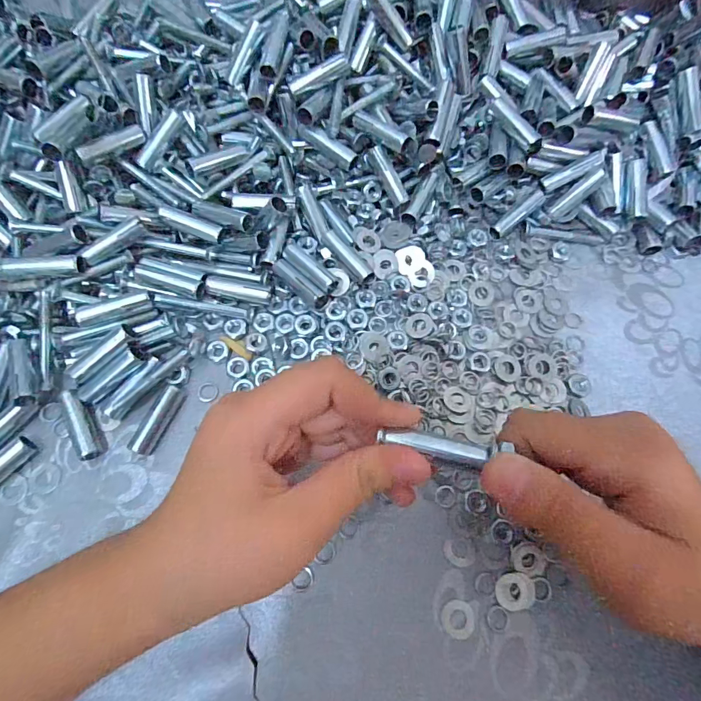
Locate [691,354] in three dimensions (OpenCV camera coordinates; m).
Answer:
(0.212, 0.003, 0.262)

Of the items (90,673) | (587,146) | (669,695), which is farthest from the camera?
(587,146)

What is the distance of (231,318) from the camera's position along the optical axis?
0.846 ft

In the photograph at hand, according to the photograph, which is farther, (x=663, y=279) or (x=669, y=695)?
(x=663, y=279)

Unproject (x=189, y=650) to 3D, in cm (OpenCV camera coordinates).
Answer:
(-7.5, 14.0, 19.7)

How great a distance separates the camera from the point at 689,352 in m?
0.262

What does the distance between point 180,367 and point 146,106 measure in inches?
6.48

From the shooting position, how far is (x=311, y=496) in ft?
0.503

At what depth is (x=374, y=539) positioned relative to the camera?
21.8 centimetres

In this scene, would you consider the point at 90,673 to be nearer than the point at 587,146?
Yes

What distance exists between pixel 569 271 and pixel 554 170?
6.9cm

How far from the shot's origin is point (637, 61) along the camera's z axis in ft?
0.933

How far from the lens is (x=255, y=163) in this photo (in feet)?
0.901

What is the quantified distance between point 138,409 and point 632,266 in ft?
1.071

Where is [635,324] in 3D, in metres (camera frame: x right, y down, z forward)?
(0.183, -0.017, 0.270)

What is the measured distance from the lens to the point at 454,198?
29.0 cm

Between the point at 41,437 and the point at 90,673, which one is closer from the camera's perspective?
the point at 90,673

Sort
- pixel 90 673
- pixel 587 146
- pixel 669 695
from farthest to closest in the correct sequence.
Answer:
pixel 587 146, pixel 669 695, pixel 90 673

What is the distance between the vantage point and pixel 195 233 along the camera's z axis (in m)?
0.261

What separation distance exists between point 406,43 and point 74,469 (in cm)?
32.2

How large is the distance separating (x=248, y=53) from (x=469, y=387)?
0.248 m

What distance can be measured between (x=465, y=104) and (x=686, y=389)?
227 millimetres

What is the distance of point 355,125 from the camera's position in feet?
0.886
